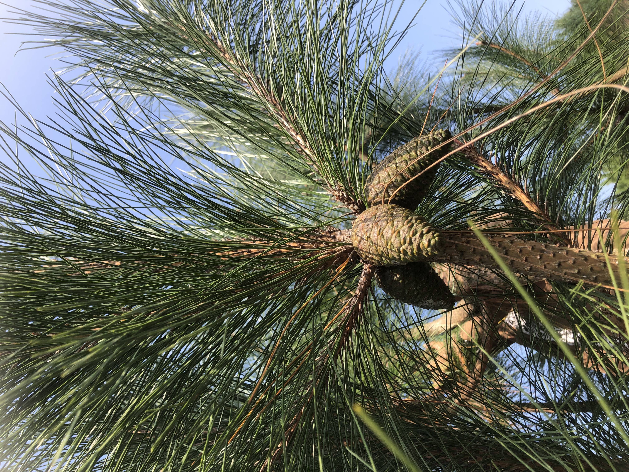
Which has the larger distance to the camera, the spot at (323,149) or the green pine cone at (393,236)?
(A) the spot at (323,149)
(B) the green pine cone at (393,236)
A
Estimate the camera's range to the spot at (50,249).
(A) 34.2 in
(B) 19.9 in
B
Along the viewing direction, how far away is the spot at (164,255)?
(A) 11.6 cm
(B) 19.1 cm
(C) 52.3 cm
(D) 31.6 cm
C
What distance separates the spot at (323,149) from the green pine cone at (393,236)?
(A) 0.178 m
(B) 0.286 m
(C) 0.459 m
A
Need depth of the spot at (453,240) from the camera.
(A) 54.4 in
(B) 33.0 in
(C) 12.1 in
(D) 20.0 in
D
